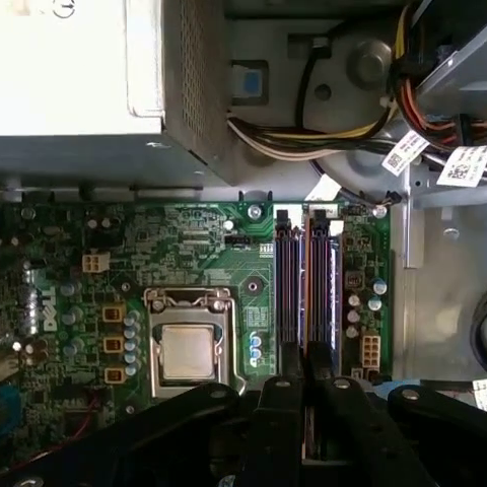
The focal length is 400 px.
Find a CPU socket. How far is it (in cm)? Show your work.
Location: (193, 320)
Opposite edges: (150, 344), (232, 337)
Size in the image = sqrt((232 - 150)^2 + (344 - 337)^2) = 82 px
Real size ≈ 4.8 cm
Distance from the camera = focal length * real size / size in the image = 400 * 4.8 / 82 = 23.4 cm
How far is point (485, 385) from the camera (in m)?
0.228
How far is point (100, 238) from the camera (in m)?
0.233
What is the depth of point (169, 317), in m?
0.233
